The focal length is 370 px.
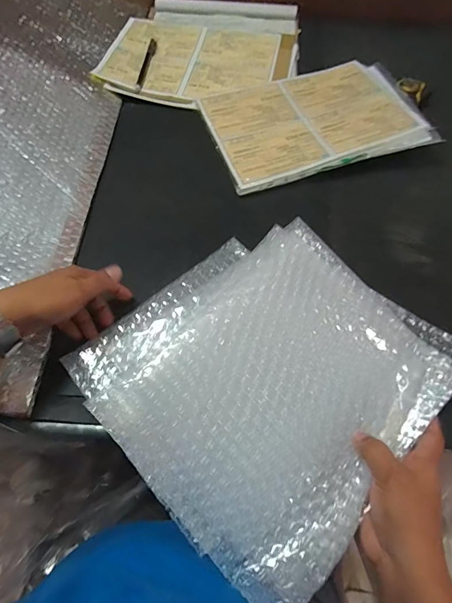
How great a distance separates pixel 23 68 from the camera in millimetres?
567

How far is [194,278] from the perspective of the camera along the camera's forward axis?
1.462 ft

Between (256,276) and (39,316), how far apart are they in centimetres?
20.4

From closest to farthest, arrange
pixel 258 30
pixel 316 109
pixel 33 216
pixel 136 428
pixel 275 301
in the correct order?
pixel 136 428
pixel 275 301
pixel 33 216
pixel 316 109
pixel 258 30

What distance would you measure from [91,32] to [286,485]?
78.4 centimetres

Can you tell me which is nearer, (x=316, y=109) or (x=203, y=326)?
(x=203, y=326)

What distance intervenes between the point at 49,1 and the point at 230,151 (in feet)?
1.48

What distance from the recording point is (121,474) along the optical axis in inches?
19.37

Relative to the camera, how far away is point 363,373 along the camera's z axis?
34.0 cm

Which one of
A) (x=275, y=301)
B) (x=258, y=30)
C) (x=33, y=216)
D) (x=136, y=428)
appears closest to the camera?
(x=136, y=428)

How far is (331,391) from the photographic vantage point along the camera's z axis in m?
0.34

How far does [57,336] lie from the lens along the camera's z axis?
0.41 metres

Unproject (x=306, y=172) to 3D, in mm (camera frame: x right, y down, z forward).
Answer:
(114, -183, 524)

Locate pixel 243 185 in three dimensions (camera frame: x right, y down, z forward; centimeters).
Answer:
(2.5, -16.3, 52.0)

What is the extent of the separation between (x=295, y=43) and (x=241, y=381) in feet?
2.15

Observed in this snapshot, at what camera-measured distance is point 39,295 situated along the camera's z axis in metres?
0.34

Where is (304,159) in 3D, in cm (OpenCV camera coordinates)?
(11.5, -20.8, 54.0)

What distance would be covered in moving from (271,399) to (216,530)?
0.11 meters

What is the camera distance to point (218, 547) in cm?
29.5

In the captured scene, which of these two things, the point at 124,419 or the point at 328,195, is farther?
the point at 328,195

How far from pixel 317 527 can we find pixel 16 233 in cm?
45.4

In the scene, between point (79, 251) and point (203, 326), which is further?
point (79, 251)

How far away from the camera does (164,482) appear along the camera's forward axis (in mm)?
301
